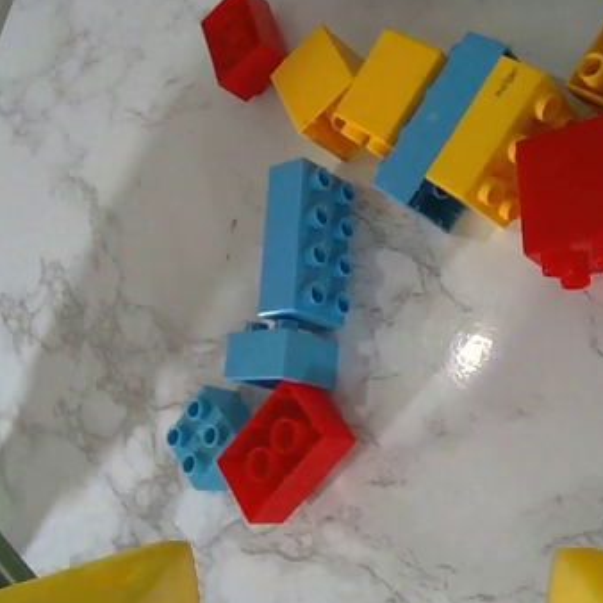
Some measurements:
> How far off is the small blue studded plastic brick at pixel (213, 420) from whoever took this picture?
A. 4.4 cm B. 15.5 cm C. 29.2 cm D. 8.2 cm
C
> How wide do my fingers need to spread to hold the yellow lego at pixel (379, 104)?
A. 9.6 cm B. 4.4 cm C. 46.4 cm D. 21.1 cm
B
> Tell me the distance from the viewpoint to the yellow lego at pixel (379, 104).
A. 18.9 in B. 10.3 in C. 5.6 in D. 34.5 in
B
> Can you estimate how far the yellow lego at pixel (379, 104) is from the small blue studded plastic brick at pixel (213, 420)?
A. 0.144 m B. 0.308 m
A
